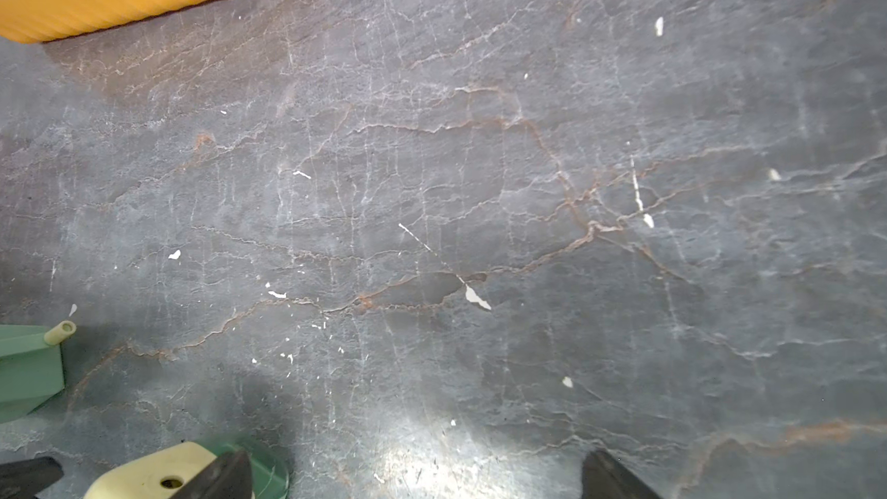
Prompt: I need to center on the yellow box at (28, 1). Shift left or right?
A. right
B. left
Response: B

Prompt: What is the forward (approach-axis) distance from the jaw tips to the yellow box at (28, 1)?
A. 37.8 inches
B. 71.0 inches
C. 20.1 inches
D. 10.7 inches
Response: D

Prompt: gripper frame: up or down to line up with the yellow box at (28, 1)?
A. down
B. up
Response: B

